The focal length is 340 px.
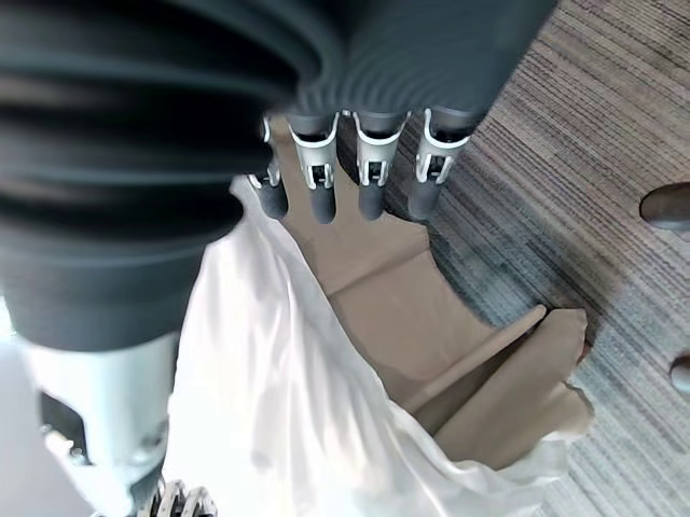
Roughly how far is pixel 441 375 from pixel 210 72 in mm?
446

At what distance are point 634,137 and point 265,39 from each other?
2.137 feet

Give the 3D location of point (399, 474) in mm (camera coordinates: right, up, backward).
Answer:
(64, -181, -309)

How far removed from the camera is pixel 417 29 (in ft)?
0.197

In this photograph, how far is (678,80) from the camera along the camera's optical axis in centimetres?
44.4

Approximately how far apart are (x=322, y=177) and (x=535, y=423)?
1.424 ft

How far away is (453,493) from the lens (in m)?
0.307

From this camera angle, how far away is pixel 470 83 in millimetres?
76

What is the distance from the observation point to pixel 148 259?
0.061 metres

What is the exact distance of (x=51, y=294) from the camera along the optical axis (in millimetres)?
61

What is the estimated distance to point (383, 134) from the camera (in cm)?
12.2

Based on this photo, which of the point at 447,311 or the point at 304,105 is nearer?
the point at 304,105

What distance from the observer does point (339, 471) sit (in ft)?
1.041

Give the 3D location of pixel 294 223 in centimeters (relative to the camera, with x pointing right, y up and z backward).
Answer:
(-4.8, 7.5, -48.9)

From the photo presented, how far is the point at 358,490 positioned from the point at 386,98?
331 mm

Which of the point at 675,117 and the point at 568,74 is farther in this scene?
the point at 568,74

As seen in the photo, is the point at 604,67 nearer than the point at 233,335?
No

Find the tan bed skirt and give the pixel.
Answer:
(400, 312)
